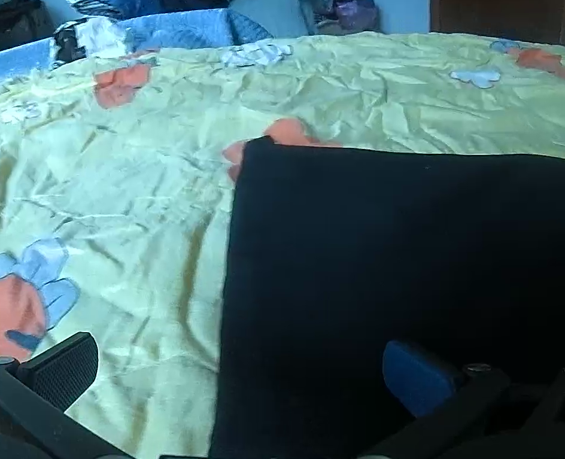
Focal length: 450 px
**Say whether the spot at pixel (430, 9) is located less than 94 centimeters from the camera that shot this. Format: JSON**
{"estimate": false}

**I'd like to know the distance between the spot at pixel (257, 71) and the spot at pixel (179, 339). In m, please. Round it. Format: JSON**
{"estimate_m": 0.39}

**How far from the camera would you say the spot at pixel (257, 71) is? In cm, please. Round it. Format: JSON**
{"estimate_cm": 50}

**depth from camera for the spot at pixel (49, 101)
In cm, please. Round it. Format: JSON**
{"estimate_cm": 51}

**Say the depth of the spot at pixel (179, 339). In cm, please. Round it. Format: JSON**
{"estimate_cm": 20}

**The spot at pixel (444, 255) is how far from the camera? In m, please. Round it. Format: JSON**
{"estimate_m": 0.20}

